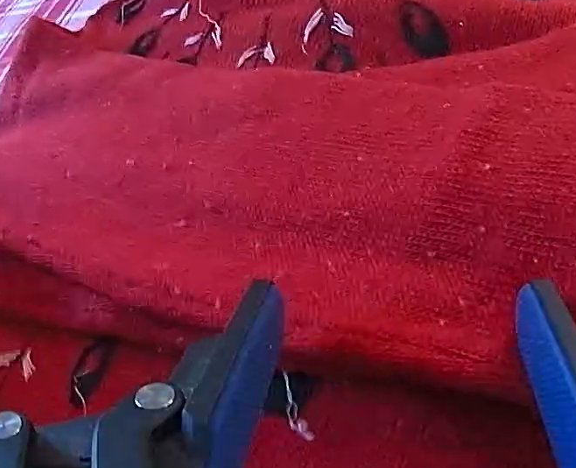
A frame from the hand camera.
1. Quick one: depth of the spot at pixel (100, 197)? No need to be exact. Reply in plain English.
Somewhere near 0.22 m.
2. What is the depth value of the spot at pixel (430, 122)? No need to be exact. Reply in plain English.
The spot at pixel (430, 122) sits about 0.17 m away.
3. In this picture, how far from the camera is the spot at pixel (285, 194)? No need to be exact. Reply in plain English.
It's 0.17 m away.
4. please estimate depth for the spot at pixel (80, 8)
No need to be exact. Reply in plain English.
Its depth is about 0.41 m.
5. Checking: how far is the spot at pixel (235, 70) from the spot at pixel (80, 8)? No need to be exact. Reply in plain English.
It's about 0.25 m.
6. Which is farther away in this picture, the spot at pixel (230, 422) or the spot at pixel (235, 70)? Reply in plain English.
That would be the spot at pixel (235, 70).
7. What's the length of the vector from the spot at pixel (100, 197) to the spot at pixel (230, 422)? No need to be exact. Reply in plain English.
About 0.15 m apart.
